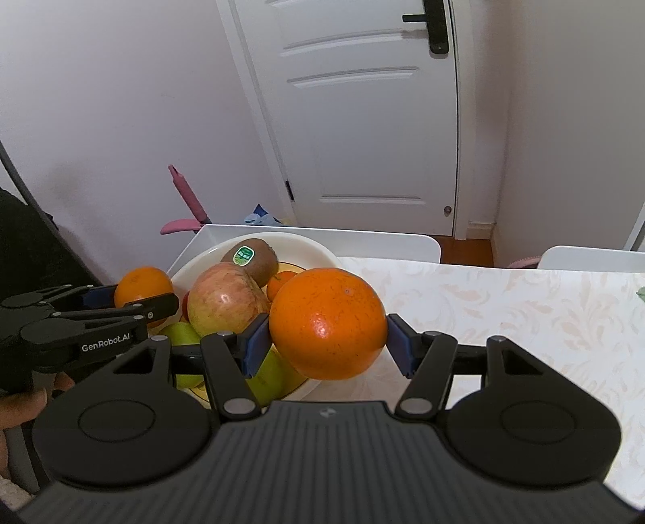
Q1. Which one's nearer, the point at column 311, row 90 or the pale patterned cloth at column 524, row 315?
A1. The pale patterned cloth at column 524, row 315

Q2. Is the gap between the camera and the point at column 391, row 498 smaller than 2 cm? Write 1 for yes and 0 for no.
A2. 0

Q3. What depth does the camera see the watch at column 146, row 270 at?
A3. Not visible

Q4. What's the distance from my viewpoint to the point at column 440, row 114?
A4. 96 cm

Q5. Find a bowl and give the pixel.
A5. column 302, row 242

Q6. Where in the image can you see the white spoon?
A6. White spoon not found

